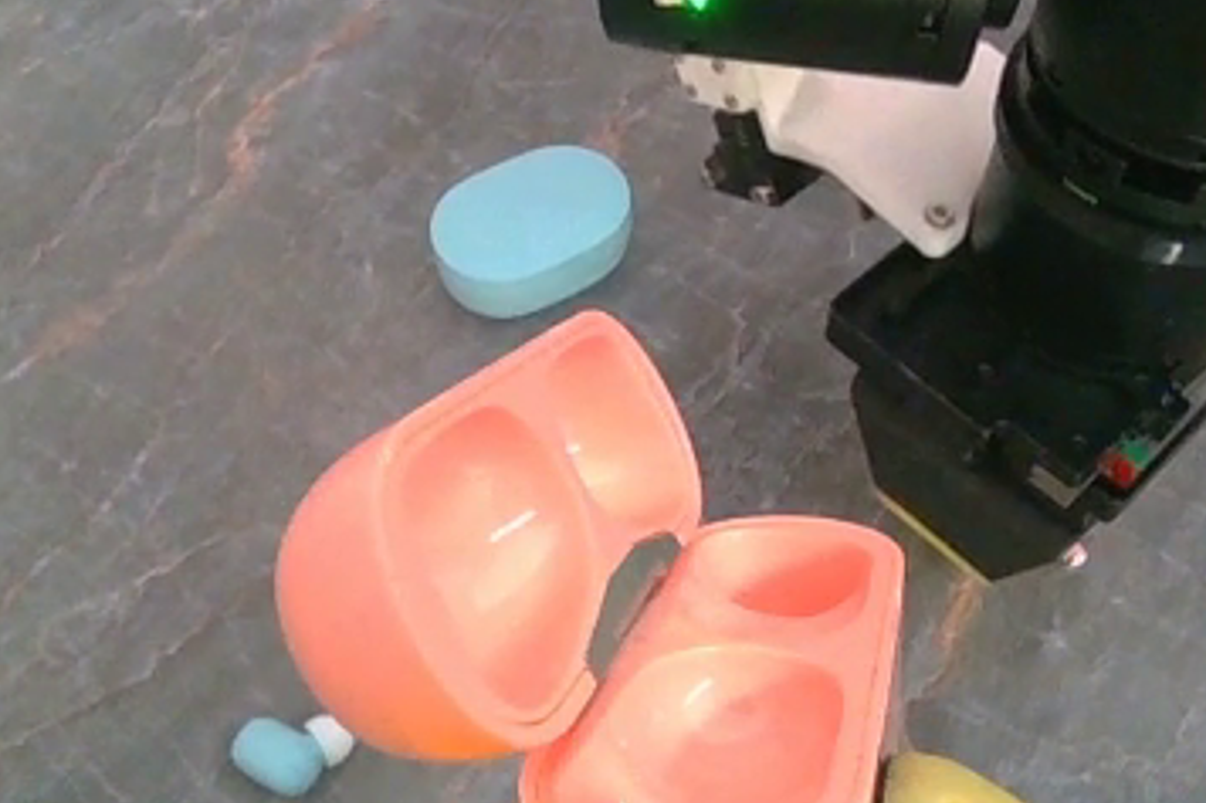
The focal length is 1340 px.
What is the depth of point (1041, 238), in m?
0.239
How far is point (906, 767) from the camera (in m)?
0.086
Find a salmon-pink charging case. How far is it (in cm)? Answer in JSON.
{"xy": [706, 791], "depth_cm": 8.3}
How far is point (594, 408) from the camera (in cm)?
11.7
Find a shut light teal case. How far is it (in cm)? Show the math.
Location: (526, 225)
Opposite edges: (437, 270), (632, 192)
Apparent span = sqrt((632 - 437)^2 + (270 - 192)^2) = 210 px
Actual span: about 6.0 cm
Distance from the camera = focal length * actual span / apparent span = 1340 * 6.0 / 210 = 38.3 cm
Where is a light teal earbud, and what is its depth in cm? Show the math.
Location: (286, 747)
Opposite edges: (262, 720), (320, 777)
Apparent span = sqrt((320 - 262)^2 + (777 - 720)^2) = 81 px
Actual span: about 1.9 cm
Distance from the camera = focal length * actual span / apparent span = 1340 * 1.9 / 81 = 31.4 cm
